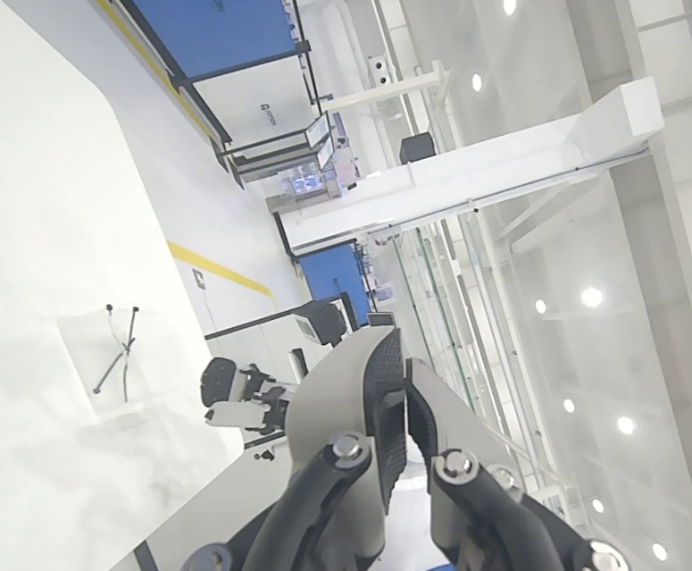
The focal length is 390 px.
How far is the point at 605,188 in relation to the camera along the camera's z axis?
11.179 ft

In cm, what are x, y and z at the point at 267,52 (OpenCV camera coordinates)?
(-38.1, -119.5, 241.1)

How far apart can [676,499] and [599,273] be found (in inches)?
85.35

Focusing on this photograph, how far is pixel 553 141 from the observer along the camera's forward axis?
330.6 centimetres

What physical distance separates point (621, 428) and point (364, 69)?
4.58m

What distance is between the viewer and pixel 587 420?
3.76 metres

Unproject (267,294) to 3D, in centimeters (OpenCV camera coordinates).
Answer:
(-48.0, 9.3, 267.3)

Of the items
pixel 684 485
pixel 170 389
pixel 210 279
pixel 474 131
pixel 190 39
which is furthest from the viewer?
pixel 474 131

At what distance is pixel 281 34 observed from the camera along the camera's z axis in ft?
7.66

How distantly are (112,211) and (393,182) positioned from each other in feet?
10.06

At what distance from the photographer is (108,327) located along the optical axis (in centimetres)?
45.4

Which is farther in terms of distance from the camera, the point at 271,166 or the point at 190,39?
the point at 271,166

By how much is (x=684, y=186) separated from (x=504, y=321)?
2.16 meters

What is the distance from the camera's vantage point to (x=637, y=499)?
3380 millimetres

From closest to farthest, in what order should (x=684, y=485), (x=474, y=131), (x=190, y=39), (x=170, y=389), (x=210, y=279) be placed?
1. (x=170, y=389)
2. (x=210, y=279)
3. (x=190, y=39)
4. (x=684, y=485)
5. (x=474, y=131)

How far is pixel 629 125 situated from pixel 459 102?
2.00 meters

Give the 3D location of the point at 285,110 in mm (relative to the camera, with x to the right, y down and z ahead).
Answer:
(-344, -1057, 2780)

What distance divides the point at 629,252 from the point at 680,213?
1.744 ft

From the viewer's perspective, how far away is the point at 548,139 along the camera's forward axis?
10.868 ft

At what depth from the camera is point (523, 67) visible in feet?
13.16

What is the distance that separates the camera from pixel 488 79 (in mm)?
4283

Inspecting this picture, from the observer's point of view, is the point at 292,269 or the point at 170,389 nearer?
the point at 170,389

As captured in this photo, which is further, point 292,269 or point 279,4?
point 292,269
